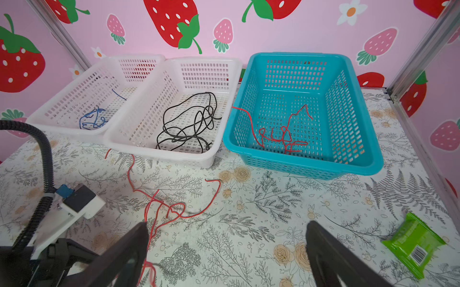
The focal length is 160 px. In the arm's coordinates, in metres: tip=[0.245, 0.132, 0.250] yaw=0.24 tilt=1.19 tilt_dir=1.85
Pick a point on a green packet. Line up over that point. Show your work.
Green packet: pixel (413, 243)
Spot straight below the gripper: (242, 272)
Error right in the image ~ 0.278 m
Error up in the image ~ 0.033 m
Image right, in the arm's axes = (cos(yaw), sin(yaw)) = (cos(0.24), sin(0.24)) = (0.971, 0.238)
Image up, in the arm's axes = (-sin(yaw), cos(yaw)) = (-0.238, 0.971)
Move = error right * image right + error up * image up = 0.278 * (0.971, 0.238) + 0.033 * (-0.238, 0.971) = (0.262, 0.098) m
New position = tip + move = (0.245, 0.132) + (0.262, 0.098) = (0.507, 0.230) m
Distance to move = sqrt(0.262**2 + 0.098**2) = 0.280 m
Lined up before the move (within 0.02 m)? 0.280 >= 0.02, so no
